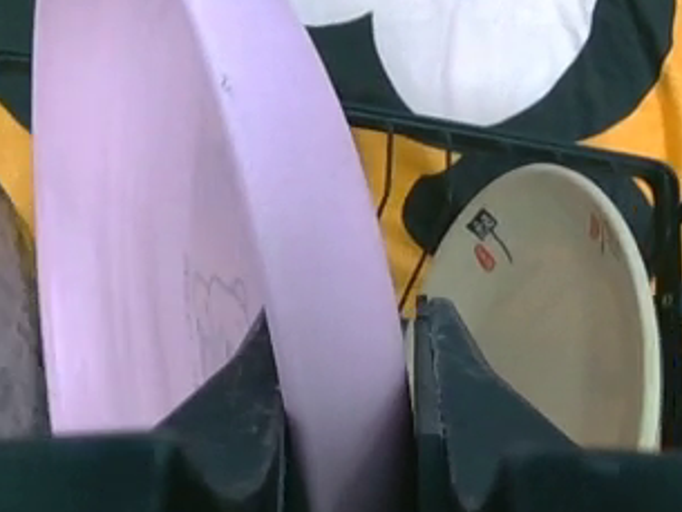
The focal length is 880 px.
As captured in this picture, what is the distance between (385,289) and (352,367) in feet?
0.04

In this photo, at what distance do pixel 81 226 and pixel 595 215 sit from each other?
150 mm

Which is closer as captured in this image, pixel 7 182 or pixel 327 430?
pixel 327 430

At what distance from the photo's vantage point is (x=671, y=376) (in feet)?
1.09

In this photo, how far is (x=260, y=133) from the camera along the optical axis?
99mm

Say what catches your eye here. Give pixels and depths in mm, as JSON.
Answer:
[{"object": "pink plate", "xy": [164, 162], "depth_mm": 232}, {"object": "tan plate", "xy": [551, 307], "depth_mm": 289}]

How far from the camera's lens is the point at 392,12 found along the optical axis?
0.42 m

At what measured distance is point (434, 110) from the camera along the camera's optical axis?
424 mm

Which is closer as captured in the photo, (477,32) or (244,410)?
(244,410)

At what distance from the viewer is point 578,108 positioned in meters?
0.44

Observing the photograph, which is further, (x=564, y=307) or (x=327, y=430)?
(x=564, y=307)

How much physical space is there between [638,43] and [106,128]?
1.012 feet

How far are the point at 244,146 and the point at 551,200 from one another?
201 mm

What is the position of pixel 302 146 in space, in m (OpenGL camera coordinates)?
(-0.004, 0.013, -0.102)

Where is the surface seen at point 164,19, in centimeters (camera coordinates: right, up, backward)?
(-4.1, 5.6, -20.6)

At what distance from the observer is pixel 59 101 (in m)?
0.24

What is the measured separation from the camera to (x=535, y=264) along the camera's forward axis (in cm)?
30.1

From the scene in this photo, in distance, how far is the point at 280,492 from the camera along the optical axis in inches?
2.62
